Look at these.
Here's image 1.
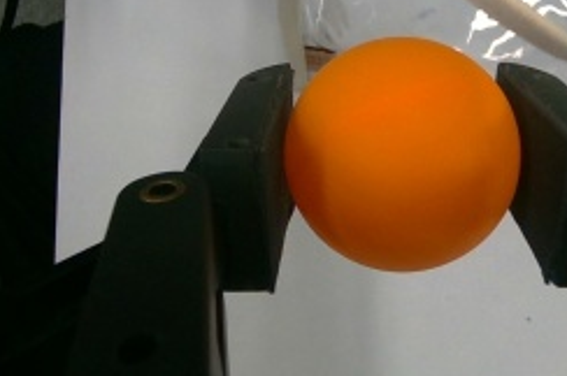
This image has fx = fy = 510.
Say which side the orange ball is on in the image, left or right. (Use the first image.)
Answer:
right
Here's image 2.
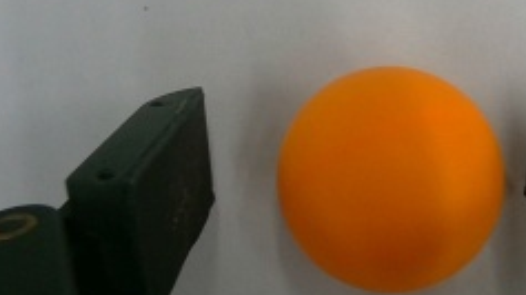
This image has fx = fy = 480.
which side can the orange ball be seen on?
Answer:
right
